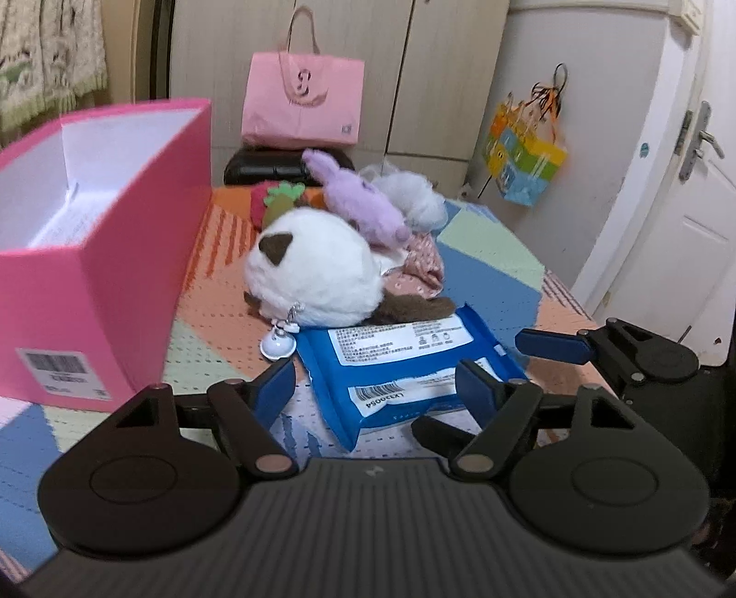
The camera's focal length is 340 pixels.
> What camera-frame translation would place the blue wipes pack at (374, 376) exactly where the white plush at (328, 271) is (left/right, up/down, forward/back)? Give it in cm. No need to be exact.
3 left; 6 up; 1 forward
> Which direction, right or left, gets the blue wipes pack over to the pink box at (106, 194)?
left
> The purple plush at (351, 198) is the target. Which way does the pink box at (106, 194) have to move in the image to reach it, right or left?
right
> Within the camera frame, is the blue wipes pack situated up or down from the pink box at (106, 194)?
down
